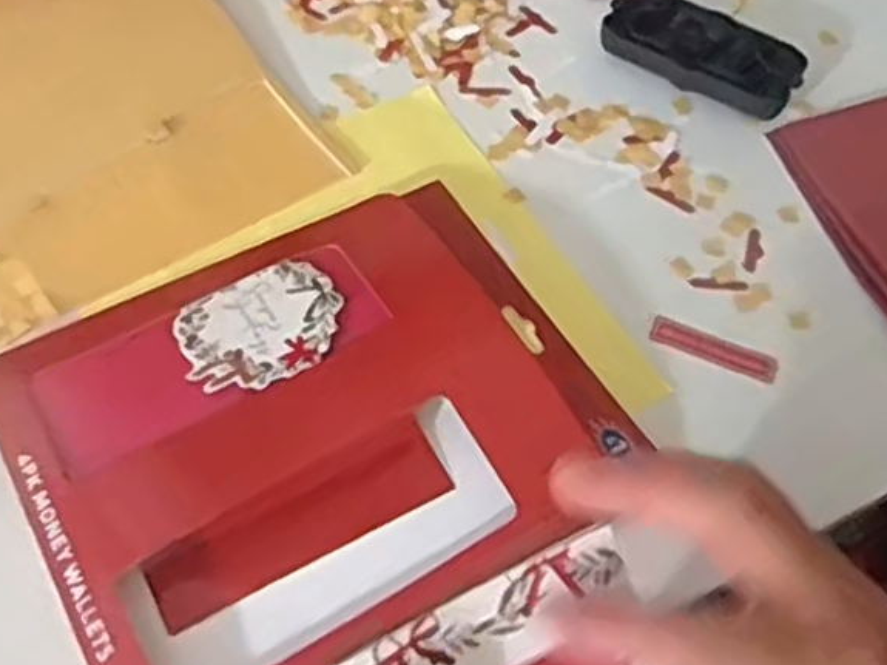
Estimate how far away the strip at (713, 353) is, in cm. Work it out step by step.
Edge pixels: (649, 325), (777, 374)
Real size: about 6.5 cm
Size in pixels = sqrt((777 - 649)^2 + (374 - 325)^2) = 137 px
Focal length: about 990 px
Depth = focal length * real size / size in pixels = 990 * 6.5 / 137 = 47.0 cm
